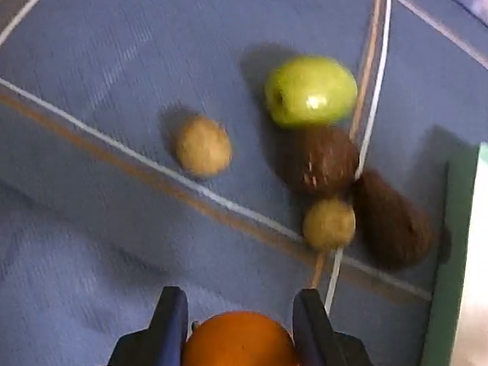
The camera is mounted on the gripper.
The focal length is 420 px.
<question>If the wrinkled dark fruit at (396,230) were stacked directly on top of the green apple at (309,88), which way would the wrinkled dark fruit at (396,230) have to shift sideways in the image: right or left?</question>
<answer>Left</answer>
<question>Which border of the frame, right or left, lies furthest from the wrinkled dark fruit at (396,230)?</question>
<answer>Left</answer>
